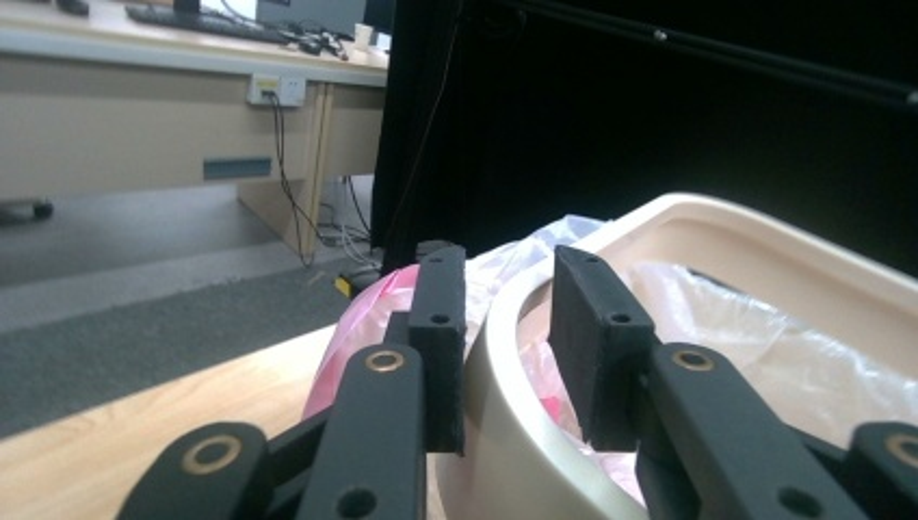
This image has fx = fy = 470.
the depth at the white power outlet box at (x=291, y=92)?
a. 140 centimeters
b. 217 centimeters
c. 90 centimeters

a

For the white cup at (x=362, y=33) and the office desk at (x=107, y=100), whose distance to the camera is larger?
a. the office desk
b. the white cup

b

